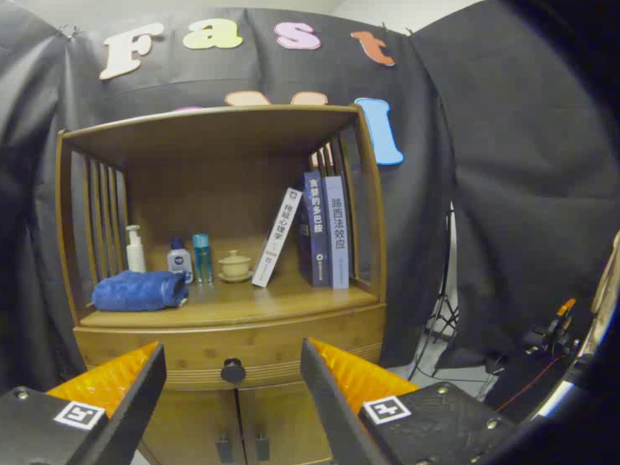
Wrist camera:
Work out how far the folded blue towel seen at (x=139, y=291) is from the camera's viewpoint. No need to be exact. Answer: Its depth is about 40 cm.
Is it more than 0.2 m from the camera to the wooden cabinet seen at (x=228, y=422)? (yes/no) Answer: yes
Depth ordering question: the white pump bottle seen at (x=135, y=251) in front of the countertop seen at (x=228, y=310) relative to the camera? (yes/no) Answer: no
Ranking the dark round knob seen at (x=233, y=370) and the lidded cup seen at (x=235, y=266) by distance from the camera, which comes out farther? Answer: The lidded cup is deeper.
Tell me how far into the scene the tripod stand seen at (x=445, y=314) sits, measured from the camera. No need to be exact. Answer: The depth is 129 cm.
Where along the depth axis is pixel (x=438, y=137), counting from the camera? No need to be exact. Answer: Looks like 104 cm.
